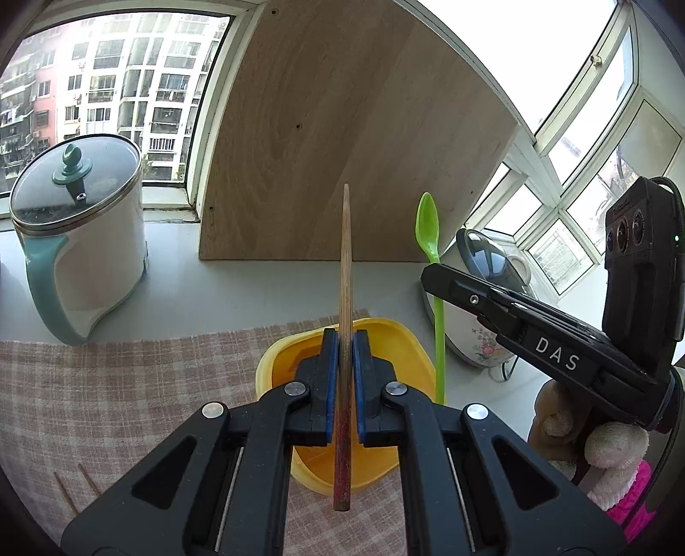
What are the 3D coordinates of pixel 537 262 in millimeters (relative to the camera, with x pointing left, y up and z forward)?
(-1202, 48, 1317)

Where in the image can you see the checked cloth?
(128, 385)

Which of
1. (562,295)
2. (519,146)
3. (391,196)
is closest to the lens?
(391,196)

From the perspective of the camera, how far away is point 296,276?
1.333ft

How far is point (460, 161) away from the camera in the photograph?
43.4 centimetres

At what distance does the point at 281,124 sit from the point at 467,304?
0.864 feet

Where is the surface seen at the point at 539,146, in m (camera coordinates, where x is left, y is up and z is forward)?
(-0.667, 0.420, 0.640)

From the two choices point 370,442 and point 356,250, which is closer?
point 370,442

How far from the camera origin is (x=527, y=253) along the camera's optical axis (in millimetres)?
1337

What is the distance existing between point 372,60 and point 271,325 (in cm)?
35.8

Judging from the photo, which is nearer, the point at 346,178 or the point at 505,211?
the point at 346,178

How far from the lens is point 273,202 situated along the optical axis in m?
0.331

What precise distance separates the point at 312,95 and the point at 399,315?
37.2cm

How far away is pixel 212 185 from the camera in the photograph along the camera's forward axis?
0.273 meters

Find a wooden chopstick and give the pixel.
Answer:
[344,265]

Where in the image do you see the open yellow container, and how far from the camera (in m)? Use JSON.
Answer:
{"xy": [411, 355], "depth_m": 0.224}

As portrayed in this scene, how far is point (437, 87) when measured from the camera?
0.981ft

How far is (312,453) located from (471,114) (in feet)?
1.801

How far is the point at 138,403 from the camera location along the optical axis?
0.589 ft

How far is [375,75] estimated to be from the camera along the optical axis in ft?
0.844
